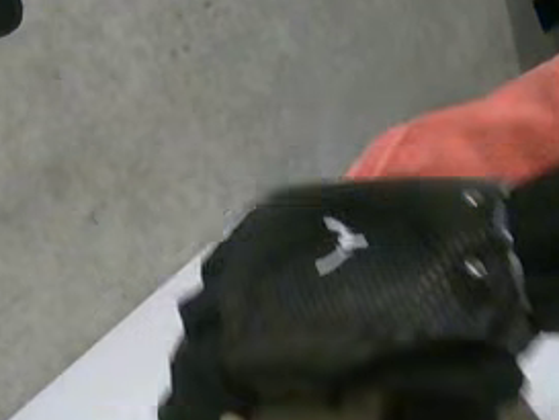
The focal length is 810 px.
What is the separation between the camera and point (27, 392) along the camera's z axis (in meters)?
0.748

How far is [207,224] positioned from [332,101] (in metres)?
0.320

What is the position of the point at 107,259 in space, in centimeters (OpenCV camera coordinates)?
(-17.7, 5.0, 83.4)

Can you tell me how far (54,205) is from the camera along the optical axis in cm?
79.4

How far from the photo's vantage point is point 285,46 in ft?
3.599

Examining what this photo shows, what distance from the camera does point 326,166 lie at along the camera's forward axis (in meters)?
1.134

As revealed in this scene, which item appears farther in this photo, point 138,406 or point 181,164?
point 181,164

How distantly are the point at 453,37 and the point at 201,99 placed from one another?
0.674m

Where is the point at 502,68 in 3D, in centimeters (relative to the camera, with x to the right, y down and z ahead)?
(45.1, -28.7, 161.0)

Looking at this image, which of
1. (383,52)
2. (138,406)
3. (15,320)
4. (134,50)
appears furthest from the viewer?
(383,52)

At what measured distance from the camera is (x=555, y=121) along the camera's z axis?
60.0 cm

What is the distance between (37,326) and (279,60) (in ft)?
1.650

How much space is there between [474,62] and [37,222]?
0.998m

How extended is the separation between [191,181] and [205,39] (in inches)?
7.18

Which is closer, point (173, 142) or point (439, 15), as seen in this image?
point (173, 142)

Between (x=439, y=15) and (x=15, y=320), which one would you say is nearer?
(x=15, y=320)

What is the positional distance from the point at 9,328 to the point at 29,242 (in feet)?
0.272

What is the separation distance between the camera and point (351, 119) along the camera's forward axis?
1.192 m

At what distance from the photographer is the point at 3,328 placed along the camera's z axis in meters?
0.739

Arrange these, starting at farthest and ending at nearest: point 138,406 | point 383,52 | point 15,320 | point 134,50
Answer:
1. point 383,52
2. point 134,50
3. point 15,320
4. point 138,406

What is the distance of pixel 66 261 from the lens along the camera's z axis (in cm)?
79.8

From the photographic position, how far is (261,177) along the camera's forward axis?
102.7 cm

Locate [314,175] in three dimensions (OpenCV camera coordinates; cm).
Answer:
(4.8, -4.9, 110.8)
